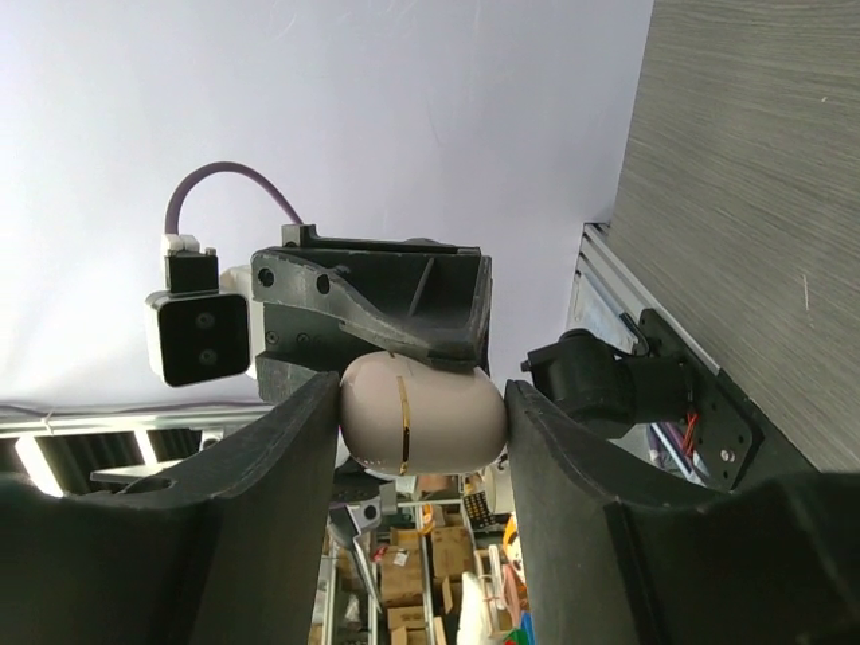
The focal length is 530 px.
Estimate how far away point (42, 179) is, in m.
0.627
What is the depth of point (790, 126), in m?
0.363
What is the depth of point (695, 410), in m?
0.473
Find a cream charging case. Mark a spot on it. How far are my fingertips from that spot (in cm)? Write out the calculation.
Where the fingertips would meet: pixel (422, 385), depth ≈ 14.9 cm
Cream charging case: pixel (413, 417), depth ≈ 12.8 cm
Forward = object depth − fingertip depth = 12.8 − 14.9 = -2.1 cm
Right of the fingertips ≈ -0.2 cm
Down from the fingertips ≈ 0.5 cm
Straight-line distance = √(forward² + right² + down²) = √((-2.1)² + (-0.2)² + 0.5²) = 2.2 cm
